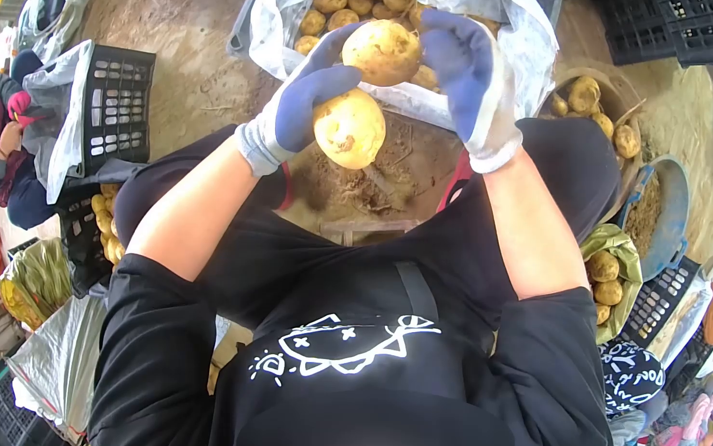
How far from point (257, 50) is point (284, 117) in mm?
231

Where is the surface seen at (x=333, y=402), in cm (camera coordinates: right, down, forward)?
(-2.1, 14.1, 20.3)

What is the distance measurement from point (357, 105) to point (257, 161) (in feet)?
0.367

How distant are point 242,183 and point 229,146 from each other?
40 mm

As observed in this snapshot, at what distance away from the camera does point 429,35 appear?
201 mm

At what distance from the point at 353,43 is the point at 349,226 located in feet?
1.787

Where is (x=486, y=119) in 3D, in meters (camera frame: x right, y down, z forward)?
(0.106, -0.085, 0.218)

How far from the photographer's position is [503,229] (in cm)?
29.8

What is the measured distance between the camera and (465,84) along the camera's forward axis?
0.204 metres

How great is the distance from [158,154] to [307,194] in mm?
501

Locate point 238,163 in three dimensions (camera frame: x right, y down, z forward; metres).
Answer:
(-0.115, -0.055, 0.267)

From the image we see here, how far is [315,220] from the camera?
76.0cm

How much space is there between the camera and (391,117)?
663 millimetres

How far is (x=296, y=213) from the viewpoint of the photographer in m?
0.763

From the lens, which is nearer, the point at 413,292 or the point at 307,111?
the point at 307,111

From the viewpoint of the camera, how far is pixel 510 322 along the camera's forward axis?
0.293 metres

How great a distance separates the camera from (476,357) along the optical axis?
24.9cm

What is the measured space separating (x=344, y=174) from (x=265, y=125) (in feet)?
1.528

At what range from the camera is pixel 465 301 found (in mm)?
404
